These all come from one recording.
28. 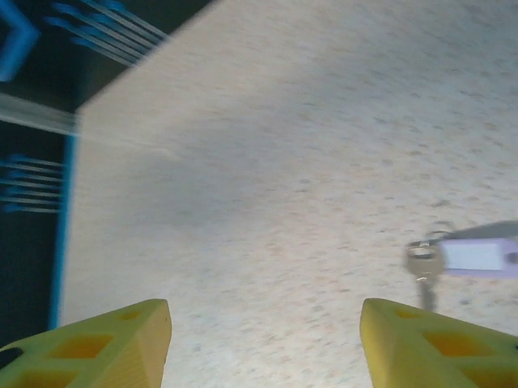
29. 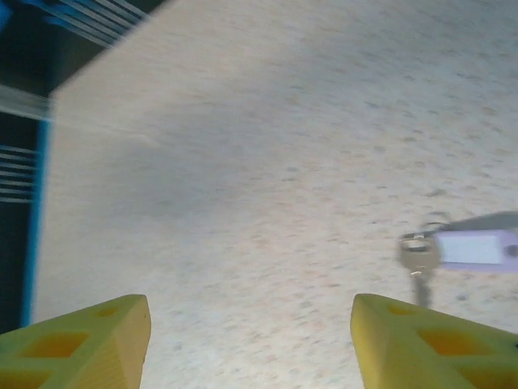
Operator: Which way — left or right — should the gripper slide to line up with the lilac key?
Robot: right
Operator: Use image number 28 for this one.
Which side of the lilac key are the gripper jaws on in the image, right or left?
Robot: left
